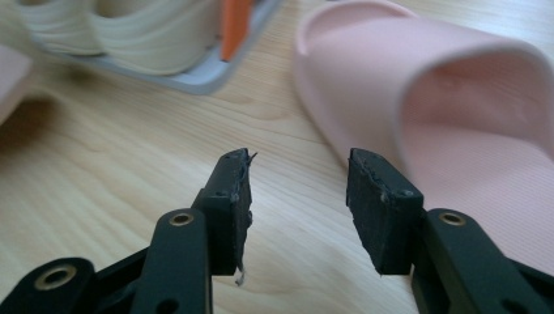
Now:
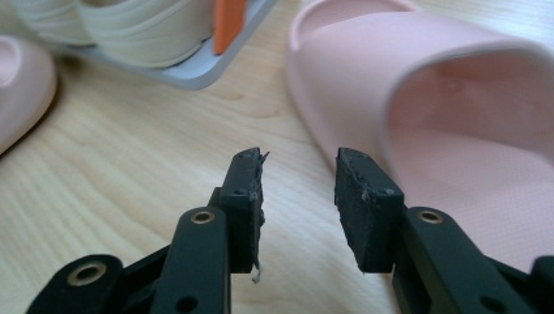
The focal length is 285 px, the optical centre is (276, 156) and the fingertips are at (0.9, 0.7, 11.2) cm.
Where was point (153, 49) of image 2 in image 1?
[161, 56]
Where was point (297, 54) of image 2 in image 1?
[304, 58]
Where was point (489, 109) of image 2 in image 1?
[485, 103]
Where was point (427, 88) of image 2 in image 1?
[428, 86]
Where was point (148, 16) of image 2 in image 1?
[157, 26]
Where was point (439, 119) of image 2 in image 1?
[440, 115]
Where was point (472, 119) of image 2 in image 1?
[470, 113]
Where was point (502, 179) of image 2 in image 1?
[502, 167]
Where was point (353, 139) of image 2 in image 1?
[367, 137]
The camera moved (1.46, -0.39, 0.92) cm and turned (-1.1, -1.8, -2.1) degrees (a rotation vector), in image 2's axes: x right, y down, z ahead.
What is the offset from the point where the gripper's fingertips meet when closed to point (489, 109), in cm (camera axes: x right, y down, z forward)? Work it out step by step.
In image 1: (485, 103)
Lens distortion: small
Corrected for the turn = (485, 103) rotated by (1.1, 1.8, 2.1) degrees = (502, 104)
Parallax in x = 502 − 489 = 13 px
Pixels from centre = 502 − 276 = 226 px
Depth = (focal length × move right − pixels from centre × move ahead) / parallax = (285 × 1.46 − 226 × 0.92) / 13 = (416.1 − 207.92) / 13 = 208.18 / 13 = 16.0 cm
Right of the camera ≈ 12.1 cm
Down from the camera ≈ -2.7 cm
Offset = (right, down, depth) − fingertips = (12.1, -2.7, 16.0) − (0.9, 0.7, 11.2) = (11.2, -3.4, 4.8) cm
Between the fingers? no
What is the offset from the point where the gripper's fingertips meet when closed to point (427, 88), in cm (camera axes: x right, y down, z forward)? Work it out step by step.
In image 1: (428, 86)
Lens distortion: small
Corrected for the turn = (428, 86) rotated by (1.1, 1.8, 2.1) degrees = (443, 85)
Parallax in x = 443 − 427 = 16 px
Pixels from centre = 443 − 276 = 167 px
Depth = (focal length × move right − pixels from centre × move ahead) / parallax = (285 × 1.46 − 167 × 0.92) / 16 = (416.1 − 153.64) / 16 = 262.46 / 16 = 16.4 cm
Right of the camera = (x − centre x) × depth / focal length = (427 − 276) × 16.4 / 285 = 8.7 cm
Down from the camera = (y − centre y) × depth / focal length = (88 − 156) × 16.4 / 285 = -3.9 cm
Offset = (right, down, depth) − fingertips = (8.7, -3.9, 16.4) − (0.9, 0.7, 11.2) = (7.8, -4.6, 5.2) cm
Between the fingers? no
